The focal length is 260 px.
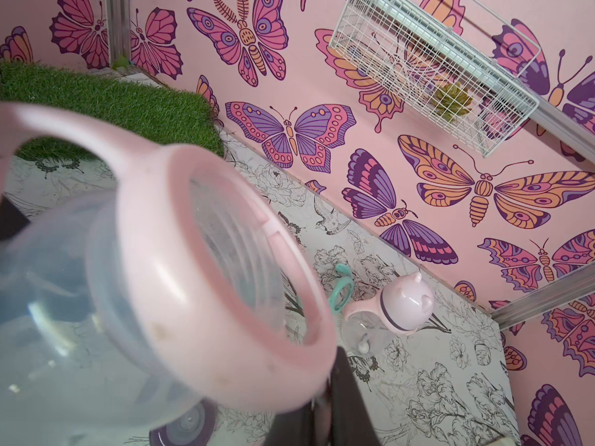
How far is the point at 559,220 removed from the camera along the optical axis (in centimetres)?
51.5

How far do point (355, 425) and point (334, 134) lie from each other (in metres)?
0.602

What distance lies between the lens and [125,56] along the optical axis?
0.706 m

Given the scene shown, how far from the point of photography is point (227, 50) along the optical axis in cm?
60.2

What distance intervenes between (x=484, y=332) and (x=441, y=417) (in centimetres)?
27.3

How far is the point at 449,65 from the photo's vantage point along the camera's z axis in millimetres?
441

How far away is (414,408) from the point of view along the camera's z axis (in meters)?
0.447

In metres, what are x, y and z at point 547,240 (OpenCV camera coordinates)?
(0.568, 0.038, 0.546)

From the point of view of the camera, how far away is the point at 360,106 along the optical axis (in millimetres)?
554

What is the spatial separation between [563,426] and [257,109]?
88.3 centimetres

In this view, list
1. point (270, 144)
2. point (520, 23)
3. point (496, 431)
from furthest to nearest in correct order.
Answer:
point (270, 144) → point (496, 431) → point (520, 23)

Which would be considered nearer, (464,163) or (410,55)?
(410,55)

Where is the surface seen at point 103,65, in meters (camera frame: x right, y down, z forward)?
(-0.489, -0.375, 0.699)

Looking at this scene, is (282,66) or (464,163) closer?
(464,163)

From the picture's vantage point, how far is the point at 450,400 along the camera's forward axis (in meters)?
0.481

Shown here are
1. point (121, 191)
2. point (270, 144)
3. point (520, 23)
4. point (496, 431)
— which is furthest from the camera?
point (270, 144)

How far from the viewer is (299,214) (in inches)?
24.08

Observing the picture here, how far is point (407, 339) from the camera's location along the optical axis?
52.6 centimetres

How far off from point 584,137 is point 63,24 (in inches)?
40.48

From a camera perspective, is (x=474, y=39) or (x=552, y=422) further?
(x=552, y=422)

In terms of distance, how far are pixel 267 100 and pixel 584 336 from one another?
846mm

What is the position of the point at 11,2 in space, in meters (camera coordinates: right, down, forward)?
(-0.503, -0.365, 0.498)

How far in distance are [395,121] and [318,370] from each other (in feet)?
1.868
